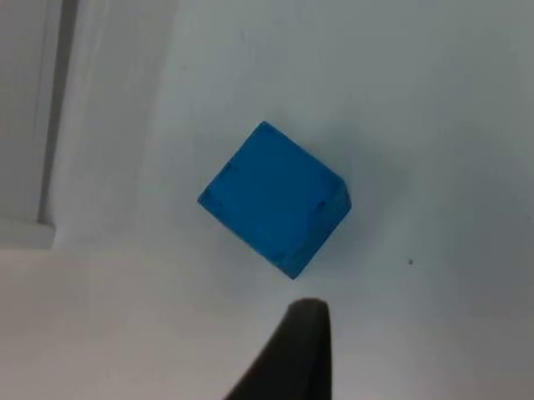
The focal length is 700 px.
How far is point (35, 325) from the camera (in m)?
0.365
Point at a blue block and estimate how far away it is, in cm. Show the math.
Location: (281, 201)
Endpoints: (245, 240), (313, 157)
Size in the image = √((313 − 245)² + (240 − 157)²) = 107 px
True size ≈ 4.9 cm
Depth = focal length × true size / size in the image = 700 × 4.9 / 107 = 32.1 cm
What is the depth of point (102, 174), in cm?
39.0
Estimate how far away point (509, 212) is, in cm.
36.7
